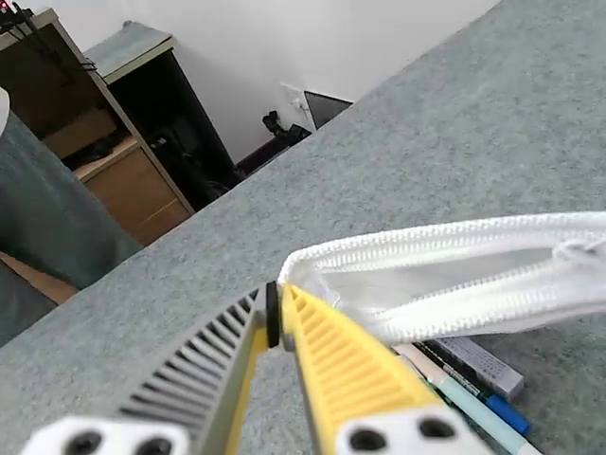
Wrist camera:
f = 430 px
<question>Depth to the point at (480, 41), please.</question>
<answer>25.1 inches.</answer>
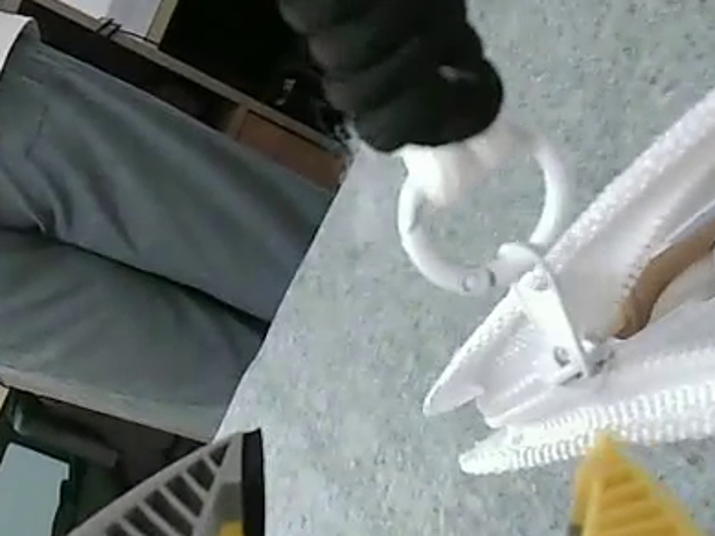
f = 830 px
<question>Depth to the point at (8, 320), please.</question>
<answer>33.6 inches.</answer>
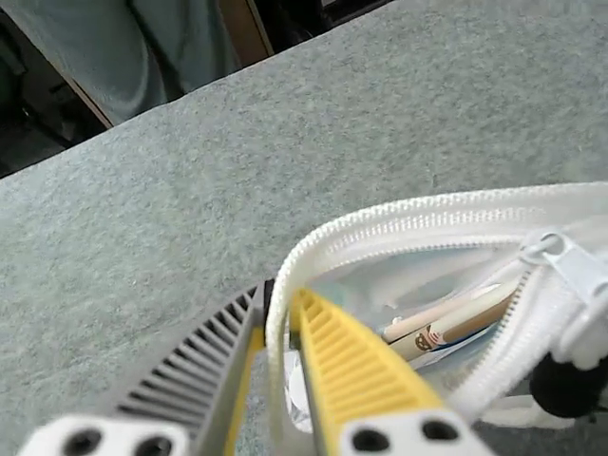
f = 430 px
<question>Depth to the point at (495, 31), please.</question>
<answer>17.2 inches.</answer>
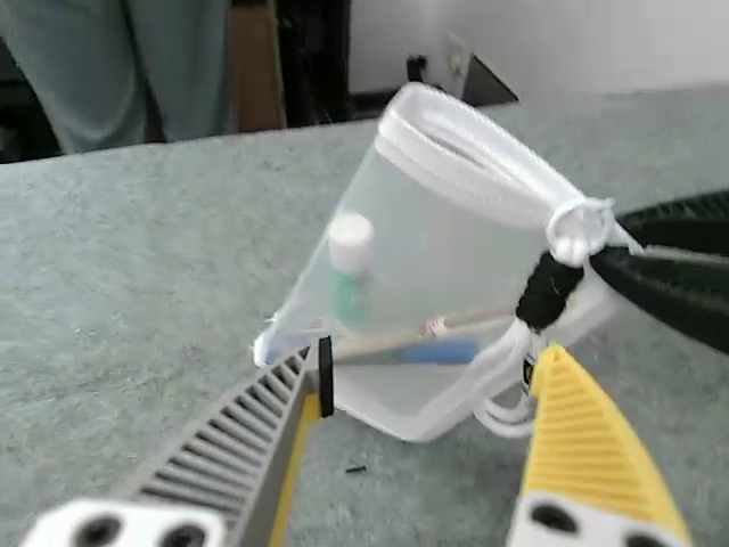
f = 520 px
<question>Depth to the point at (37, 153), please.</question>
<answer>64.7 inches.</answer>
